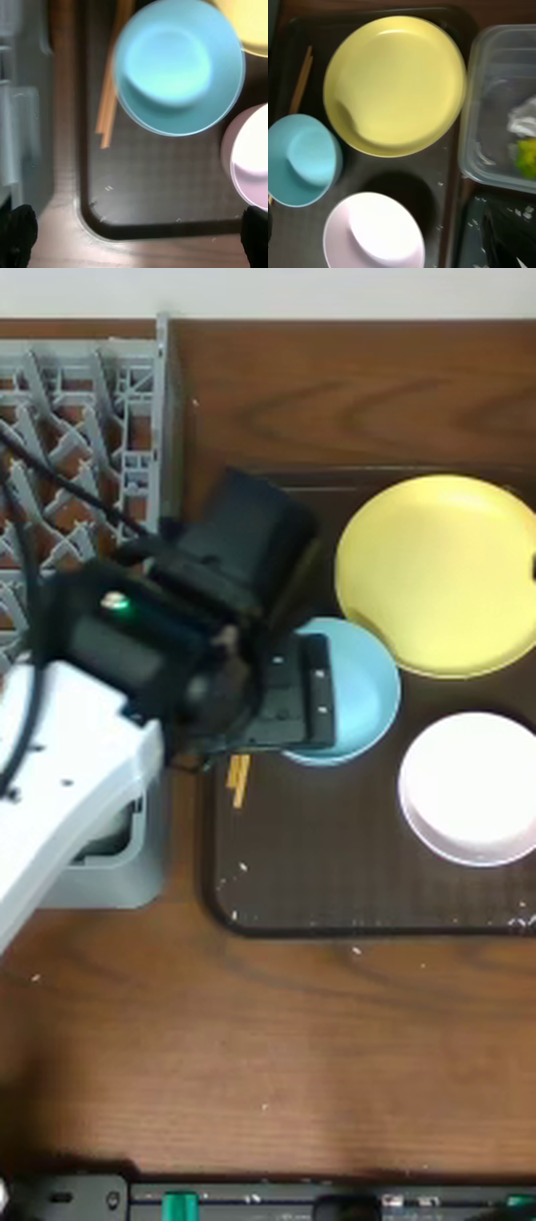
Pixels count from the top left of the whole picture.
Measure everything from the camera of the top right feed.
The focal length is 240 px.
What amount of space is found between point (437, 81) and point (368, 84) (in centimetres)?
9.5

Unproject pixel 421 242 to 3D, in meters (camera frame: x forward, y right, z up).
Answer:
(0.255, 0.020, -0.113)

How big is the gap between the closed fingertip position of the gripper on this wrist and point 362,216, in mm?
238

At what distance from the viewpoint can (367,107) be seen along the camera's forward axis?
33.2 centimetres

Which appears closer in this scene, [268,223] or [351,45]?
[268,223]

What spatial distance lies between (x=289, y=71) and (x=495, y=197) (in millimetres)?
341

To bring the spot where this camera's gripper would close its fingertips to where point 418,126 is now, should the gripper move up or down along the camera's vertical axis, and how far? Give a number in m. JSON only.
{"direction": "up", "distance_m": 0.044}

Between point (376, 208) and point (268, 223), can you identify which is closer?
point (268, 223)

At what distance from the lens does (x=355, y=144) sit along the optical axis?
12.45 inches

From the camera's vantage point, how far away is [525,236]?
0.07 meters

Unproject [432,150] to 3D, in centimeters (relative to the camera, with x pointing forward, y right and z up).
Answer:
(31.1, 3.8, -2.1)

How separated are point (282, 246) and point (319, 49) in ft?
1.00

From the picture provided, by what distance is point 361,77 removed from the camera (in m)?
0.34

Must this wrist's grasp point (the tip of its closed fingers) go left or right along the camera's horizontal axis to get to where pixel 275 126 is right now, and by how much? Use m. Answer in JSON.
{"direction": "left", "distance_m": 0.159}

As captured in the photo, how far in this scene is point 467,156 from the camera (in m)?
0.30

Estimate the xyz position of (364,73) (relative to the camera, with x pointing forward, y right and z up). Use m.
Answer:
(0.336, -0.054, 0.084)

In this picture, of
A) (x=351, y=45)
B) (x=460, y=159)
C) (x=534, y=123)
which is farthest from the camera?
(x=351, y=45)

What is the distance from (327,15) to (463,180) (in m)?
0.31

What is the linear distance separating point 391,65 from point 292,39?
0.18 meters

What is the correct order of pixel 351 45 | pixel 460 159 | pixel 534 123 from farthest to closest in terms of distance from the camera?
pixel 351 45, pixel 460 159, pixel 534 123

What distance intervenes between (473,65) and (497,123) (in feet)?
0.36

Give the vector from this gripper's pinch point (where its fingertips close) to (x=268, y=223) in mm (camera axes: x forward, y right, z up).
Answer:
(-5, -41, -1)

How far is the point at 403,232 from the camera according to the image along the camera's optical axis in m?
0.31

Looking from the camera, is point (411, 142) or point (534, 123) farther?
point (411, 142)

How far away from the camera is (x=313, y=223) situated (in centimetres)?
33.4

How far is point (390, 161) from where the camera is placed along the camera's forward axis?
321mm

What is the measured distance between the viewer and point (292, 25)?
0.37 metres
